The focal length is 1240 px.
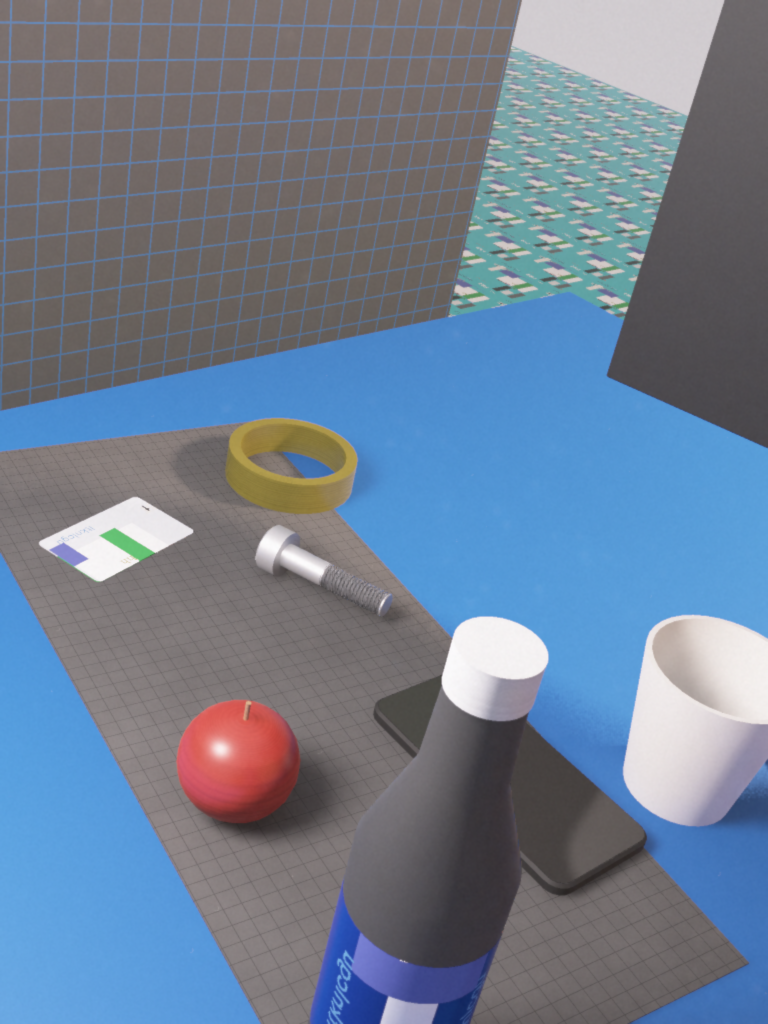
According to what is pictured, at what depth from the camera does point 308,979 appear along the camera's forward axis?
0.541 metres

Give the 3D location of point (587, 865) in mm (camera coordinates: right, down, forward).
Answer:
(102, 177, 618)

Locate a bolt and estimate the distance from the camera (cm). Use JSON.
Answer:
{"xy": [317, 571], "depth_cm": 76.7}

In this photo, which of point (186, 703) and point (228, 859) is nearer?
point (228, 859)

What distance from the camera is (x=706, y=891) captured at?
2.070 ft

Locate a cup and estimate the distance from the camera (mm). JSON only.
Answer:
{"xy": [692, 739], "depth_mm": 629}

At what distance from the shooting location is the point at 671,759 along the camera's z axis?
64.5 centimetres

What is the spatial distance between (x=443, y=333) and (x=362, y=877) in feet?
2.647

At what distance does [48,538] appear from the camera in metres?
0.776

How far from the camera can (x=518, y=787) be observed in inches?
25.82

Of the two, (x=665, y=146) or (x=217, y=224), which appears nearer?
(x=217, y=224)

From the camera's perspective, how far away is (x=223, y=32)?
3.486ft

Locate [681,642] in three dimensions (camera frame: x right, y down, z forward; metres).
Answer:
(0.165, 0.072, 0.686)

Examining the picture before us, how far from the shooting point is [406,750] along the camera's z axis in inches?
26.47

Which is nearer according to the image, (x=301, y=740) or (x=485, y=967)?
(x=485, y=967)

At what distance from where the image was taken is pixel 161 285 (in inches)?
45.57

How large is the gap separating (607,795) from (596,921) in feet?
0.266

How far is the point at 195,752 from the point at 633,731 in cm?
24.1

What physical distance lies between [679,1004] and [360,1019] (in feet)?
0.648
